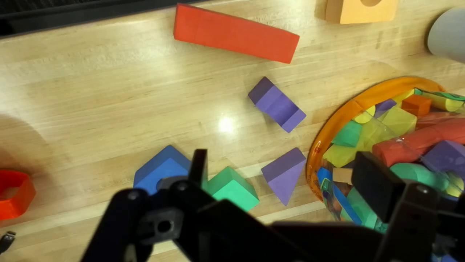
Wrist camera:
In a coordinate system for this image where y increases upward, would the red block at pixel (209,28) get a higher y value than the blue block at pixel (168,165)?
yes
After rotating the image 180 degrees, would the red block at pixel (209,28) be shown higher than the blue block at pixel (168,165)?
no
